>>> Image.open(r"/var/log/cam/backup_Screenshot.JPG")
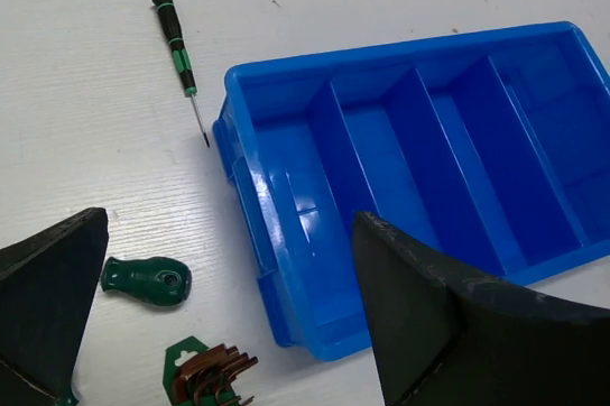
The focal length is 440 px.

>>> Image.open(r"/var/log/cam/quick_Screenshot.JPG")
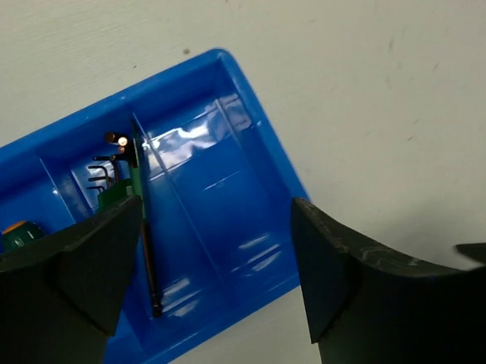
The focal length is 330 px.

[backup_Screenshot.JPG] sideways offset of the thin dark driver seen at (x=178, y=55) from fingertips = 5.2 centimetres to the left
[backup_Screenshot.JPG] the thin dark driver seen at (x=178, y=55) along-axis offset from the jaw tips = 23.6 centimetres
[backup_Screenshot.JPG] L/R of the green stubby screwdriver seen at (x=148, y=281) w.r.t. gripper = left
